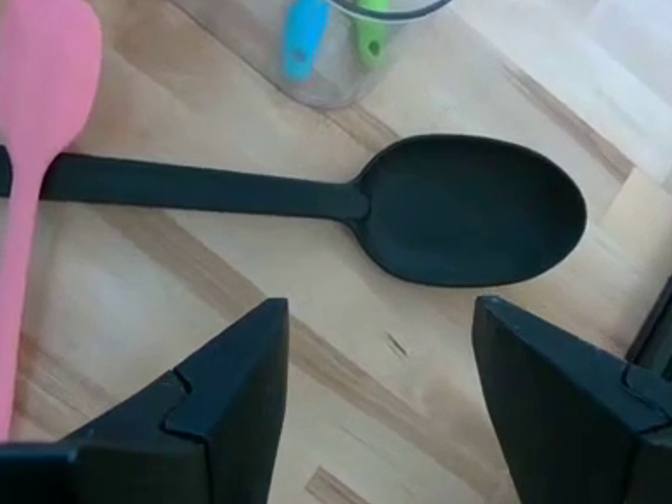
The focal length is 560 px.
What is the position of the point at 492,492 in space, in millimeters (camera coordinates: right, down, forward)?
(72, 110, 260)

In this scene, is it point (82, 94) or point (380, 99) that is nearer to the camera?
point (82, 94)

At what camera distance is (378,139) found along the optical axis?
0.275m

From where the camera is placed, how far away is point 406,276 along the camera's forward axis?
25.8 cm

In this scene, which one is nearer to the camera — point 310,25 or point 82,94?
point 82,94

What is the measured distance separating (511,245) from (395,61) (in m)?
0.109

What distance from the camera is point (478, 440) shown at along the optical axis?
262mm

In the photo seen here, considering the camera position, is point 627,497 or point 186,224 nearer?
point 627,497

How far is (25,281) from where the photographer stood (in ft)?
0.727

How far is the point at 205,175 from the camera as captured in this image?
0.241 meters

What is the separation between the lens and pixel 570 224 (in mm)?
249

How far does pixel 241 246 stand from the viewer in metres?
0.255

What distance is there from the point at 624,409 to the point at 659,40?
322 mm

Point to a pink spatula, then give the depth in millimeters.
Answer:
(33,149), 218 millimeters

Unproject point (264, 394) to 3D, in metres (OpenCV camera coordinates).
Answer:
(-0.010, 0.020, 0.082)

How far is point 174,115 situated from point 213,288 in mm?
82

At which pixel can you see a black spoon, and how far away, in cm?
(473, 231), 25.9 cm

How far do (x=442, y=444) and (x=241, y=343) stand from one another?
201mm

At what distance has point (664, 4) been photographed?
0.317 meters
